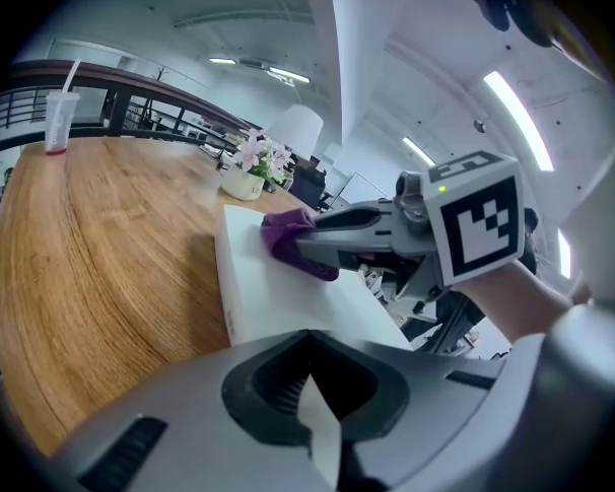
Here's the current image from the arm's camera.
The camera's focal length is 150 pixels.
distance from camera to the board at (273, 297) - 5.2 in.
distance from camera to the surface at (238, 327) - 4.4 in.
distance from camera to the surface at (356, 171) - 158.5 in.
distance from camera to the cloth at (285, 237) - 6.3 in.
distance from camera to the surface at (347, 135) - 142.6 in.
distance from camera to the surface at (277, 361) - 2.7 in.
